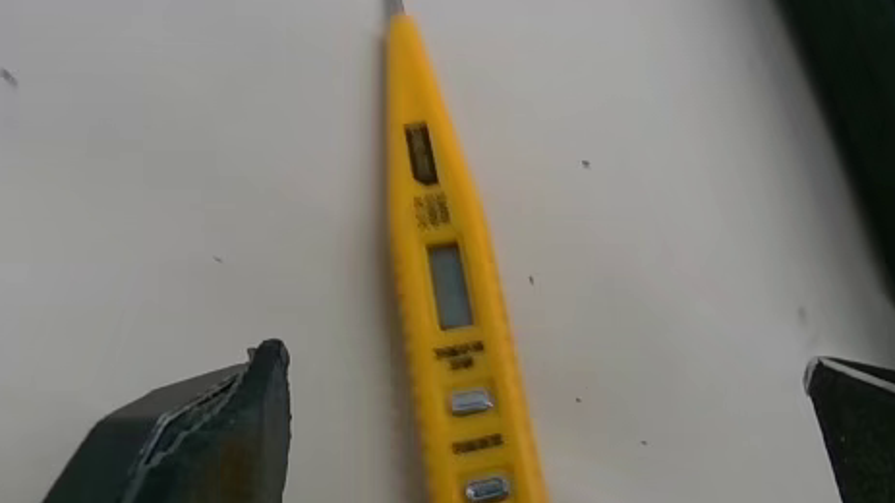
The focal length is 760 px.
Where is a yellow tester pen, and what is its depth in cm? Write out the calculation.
Location: (482, 467)
Endpoints: (394, 272), (493, 255)
Apparent size = √((493 − 394)² + (272 − 255)²) = 100 px
True size ≈ 1.7 cm
Depth = focal length × true size / apparent size = 760 × 1.7 / 100 = 12.9 cm
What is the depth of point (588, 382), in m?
0.133
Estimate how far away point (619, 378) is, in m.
0.134
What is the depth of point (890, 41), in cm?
16.8
